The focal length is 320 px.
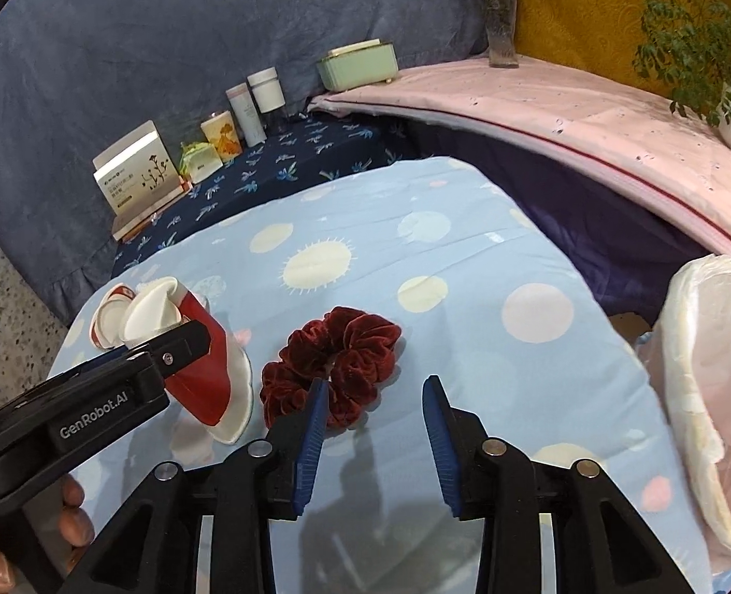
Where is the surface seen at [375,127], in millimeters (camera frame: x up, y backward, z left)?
(365, -624, -19)

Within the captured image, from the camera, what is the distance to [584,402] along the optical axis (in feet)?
0.433

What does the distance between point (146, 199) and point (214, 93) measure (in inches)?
13.38

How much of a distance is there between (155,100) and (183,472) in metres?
0.932

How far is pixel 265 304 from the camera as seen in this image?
251 mm

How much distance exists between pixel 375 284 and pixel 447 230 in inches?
3.12

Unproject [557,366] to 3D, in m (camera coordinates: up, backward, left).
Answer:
(-0.038, -0.151, -0.105)

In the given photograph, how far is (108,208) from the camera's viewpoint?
2.094 ft

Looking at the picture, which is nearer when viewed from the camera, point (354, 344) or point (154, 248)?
point (354, 344)

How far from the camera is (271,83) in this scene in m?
0.708

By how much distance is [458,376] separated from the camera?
16.6 centimetres

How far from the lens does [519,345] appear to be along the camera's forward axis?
0.550ft

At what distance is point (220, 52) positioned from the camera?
1.976 feet

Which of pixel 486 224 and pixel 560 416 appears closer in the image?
pixel 560 416

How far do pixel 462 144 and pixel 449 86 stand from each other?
13.7 centimetres

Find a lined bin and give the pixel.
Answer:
[730, 401]

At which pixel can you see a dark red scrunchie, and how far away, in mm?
[334, 362], 164 mm

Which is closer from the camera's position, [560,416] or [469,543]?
[469,543]

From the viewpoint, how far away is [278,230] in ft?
1.072
